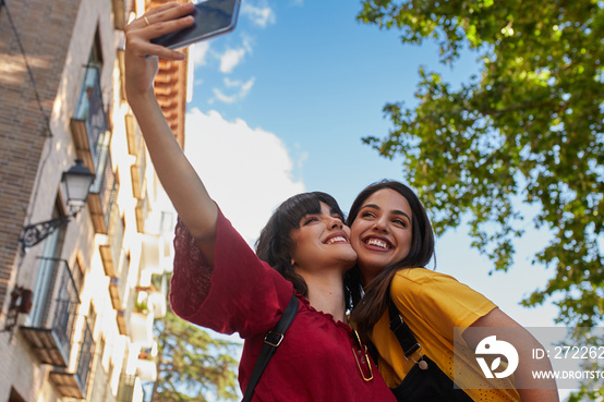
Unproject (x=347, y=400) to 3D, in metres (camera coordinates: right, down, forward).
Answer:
(0.15, 0.64, 2.13)

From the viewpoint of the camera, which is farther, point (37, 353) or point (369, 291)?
point (37, 353)

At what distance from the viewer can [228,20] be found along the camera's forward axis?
1883 millimetres

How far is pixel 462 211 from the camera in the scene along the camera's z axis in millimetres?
11690

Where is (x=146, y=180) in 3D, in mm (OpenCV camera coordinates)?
(-5833, -776, 24528)

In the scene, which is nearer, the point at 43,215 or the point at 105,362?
the point at 43,215

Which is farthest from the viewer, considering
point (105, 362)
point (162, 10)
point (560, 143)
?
point (105, 362)

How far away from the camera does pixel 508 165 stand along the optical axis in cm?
1109

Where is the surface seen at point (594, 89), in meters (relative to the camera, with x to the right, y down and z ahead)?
(4.42, -1.68, 10.08)

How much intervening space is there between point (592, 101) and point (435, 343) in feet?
29.1

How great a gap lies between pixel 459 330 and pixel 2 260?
865 cm

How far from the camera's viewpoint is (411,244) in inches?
124

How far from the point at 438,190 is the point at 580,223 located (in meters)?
2.34

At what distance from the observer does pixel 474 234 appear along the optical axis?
11935 mm

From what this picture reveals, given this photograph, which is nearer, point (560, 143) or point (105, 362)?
point (560, 143)

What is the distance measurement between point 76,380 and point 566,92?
414 inches

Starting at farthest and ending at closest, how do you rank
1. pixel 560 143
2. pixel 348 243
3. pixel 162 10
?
pixel 560 143 → pixel 348 243 → pixel 162 10

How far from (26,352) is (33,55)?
497 centimetres

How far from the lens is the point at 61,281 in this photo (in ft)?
40.1

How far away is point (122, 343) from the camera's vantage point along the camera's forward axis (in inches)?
858

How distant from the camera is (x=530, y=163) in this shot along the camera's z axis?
10902mm

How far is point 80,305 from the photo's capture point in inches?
557

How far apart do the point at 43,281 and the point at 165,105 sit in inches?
480
